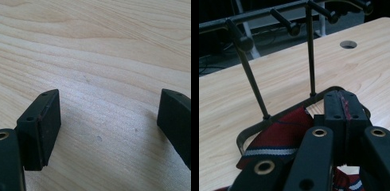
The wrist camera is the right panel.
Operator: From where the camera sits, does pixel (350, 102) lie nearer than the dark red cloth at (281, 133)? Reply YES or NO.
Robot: YES.
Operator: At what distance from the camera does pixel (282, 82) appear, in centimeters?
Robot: About 39.8 cm.
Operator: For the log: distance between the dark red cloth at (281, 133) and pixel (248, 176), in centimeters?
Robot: About 7.1 cm.
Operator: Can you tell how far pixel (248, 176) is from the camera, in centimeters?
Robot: About 5.5 cm.
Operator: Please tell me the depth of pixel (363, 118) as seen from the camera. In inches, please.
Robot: About 3.1 in.
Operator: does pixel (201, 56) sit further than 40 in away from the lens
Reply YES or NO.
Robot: YES.
